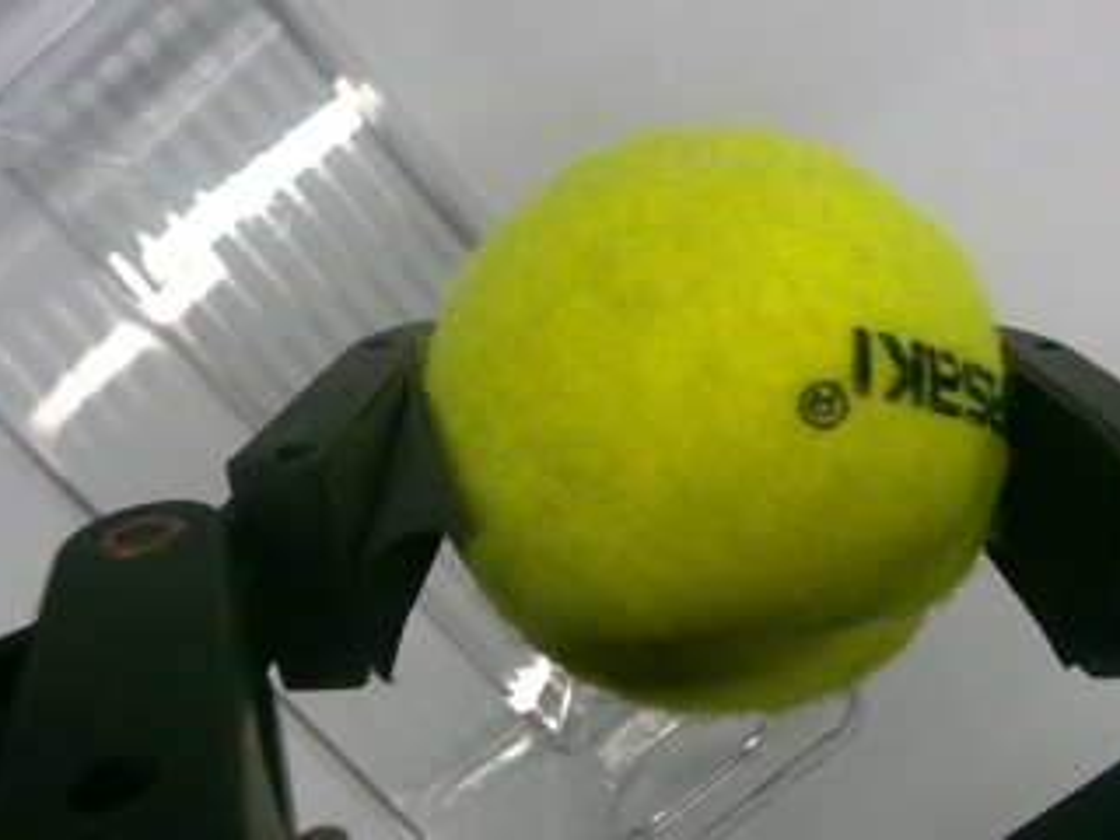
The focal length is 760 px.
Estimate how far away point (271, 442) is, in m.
0.07
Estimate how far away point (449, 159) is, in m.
0.21
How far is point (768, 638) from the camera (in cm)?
8.0
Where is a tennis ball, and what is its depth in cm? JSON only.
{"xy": [712, 362], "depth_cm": 7.4}
